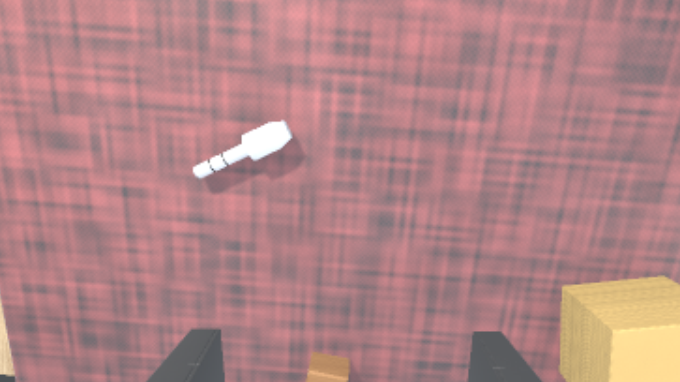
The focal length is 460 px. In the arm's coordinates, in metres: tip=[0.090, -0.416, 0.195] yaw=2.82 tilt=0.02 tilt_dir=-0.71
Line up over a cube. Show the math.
Cube: pixel (326, 381)
Where the gripper would land: (353, 234)
Error right in the picture: about -0.013 m
Error up in the picture: about -0.075 m
Picture right, in the arm's axes = (cos(yaw), sin(yaw)) = (cos(2.82), sin(2.82)) = (-0.949, 0.316)
Picture up, in the arm's axes = (-sin(yaw), cos(yaw)) = (-0.316, -0.949)
Move = error right * picture right + error up * picture up = -0.013 * (-0.949, 0.316) + (-0.075) * (-0.316, -0.949) = (0.036, 0.067) m
New position = tip + move = (0.090, -0.416) + (0.036, 0.067) = (0.126, -0.349) m
Length of the move = sqrt(0.036^2 + 0.067^2) = 0.076 m
Already lined up (within 0.02 m)? 0.076 >= 0.02, so no
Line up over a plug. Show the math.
Plug: pixel (253, 146)
Where the gripper would land: (353, 234)
Error right in the picture: about -0.048 m
Error up in the picture: about 0.046 m
Picture right, in the arm's axes = (cos(yaw), sin(yaw)) = (cos(2.82), sin(2.82)) = (-0.949, 0.316)
Picture up, in the arm's axes = (-sin(yaw), cos(yaw)) = (-0.316, -0.949)
Move = error right * picture right + error up * picture up = -0.048 * (-0.949, 0.316) + 0.046 * (-0.316, -0.949) = (0.031, -0.059) m
New position = tip + move = (0.090, -0.416) + (0.031, -0.059) = (0.121, -0.475) m
Length of the move = sqrt(0.031^2 + (-0.059)^2) = 0.067 m
Already lined up (within 0.02 m)? 0.067 >= 0.02, so no
